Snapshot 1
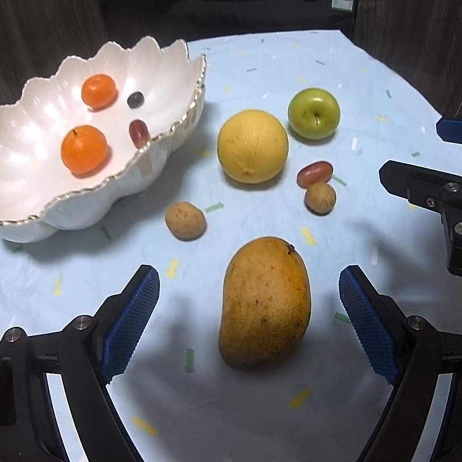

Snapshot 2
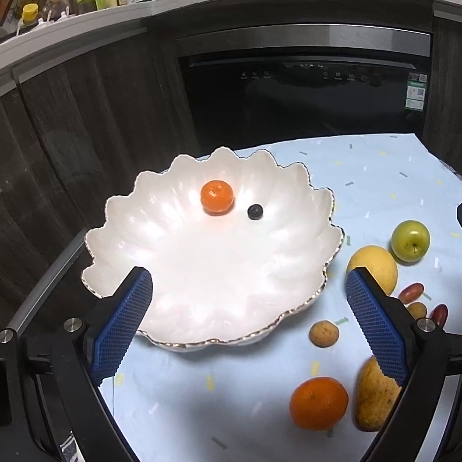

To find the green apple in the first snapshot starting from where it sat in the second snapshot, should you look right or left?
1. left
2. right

1

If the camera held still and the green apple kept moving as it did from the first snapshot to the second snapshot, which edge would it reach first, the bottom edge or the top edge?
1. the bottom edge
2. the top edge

1

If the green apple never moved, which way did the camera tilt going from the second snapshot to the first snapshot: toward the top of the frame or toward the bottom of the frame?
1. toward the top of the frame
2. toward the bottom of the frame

2

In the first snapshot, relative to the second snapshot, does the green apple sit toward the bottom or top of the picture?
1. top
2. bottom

1

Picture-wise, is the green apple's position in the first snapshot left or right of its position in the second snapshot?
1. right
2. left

2

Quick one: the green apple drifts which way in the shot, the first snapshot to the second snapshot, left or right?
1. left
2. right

2

